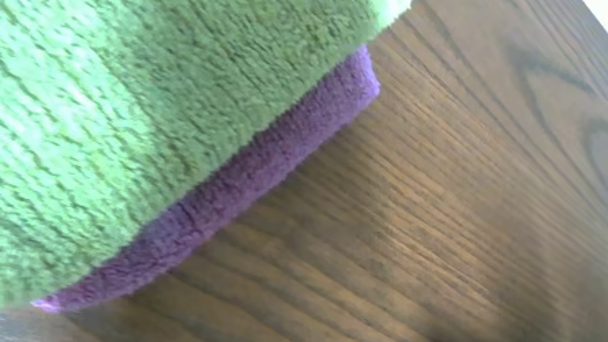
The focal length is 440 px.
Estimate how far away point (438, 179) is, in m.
0.249
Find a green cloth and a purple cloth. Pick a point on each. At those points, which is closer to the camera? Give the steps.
Green cloth: at (102, 78), depth ≈ 9.6 cm
Purple cloth: at (259, 166), depth ≈ 14.4 cm
Depths: 9.6 < 14.4
Answer: green cloth
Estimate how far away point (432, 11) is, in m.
0.255
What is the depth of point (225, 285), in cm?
17.9
